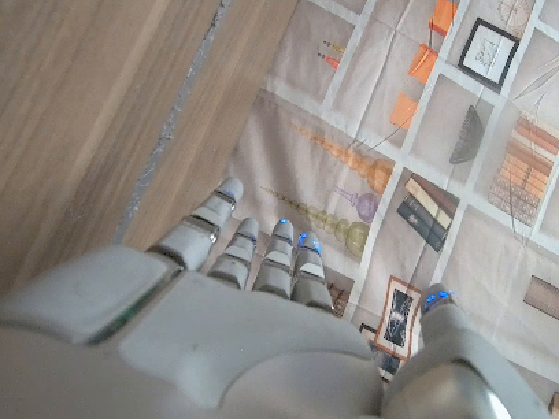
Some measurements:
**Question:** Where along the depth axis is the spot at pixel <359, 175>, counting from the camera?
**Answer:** Around 51.9 cm.

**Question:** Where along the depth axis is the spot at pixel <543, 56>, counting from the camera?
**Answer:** Around 53.6 cm.

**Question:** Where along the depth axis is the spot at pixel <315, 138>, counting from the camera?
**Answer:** Around 52.1 cm.

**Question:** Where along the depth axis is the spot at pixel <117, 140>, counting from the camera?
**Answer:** Around 20.8 cm.

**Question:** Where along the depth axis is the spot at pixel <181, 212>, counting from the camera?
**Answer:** Around 39.2 cm.

